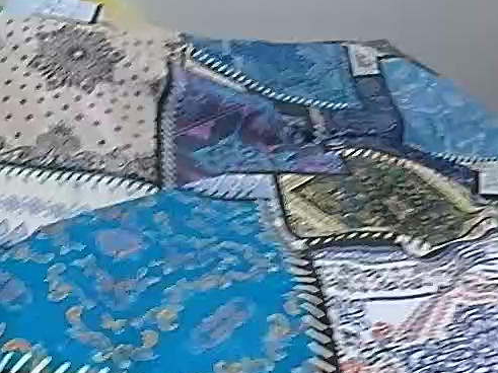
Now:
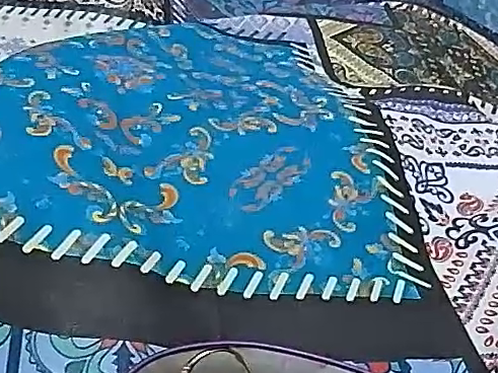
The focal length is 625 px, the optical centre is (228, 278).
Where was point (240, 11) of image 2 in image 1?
[221, 167]
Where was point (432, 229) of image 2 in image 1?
[348, 352]
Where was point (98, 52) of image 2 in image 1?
[100, 227]
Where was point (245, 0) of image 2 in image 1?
[227, 152]
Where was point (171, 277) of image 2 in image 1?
out of view
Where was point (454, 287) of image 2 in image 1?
out of view
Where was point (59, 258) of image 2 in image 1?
out of view
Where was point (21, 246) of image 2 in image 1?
out of view
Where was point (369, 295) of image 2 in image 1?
out of view
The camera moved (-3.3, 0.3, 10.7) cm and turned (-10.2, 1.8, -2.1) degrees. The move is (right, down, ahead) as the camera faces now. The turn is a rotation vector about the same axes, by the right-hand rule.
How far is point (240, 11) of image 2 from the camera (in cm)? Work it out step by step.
In image 1: (221, 167)
Lens distortion: too large to triangulate
Estimated depth ≈ 55.7 cm
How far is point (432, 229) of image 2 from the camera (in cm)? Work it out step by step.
In image 1: (348, 352)
Lens distortion: too large to triangulate
Estimated depth ≈ 27.9 cm
